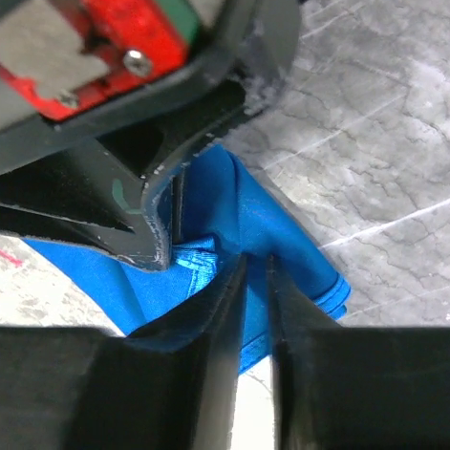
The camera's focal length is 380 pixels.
(1) How far ahead of your fingertips is the blue cloth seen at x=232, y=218, counting only the way the gripper faces?
Solution: 1.0 cm
(2) Determine whether the gripper is lined up with the blue cloth to a tolerance of 5 cm.
Solution: Yes
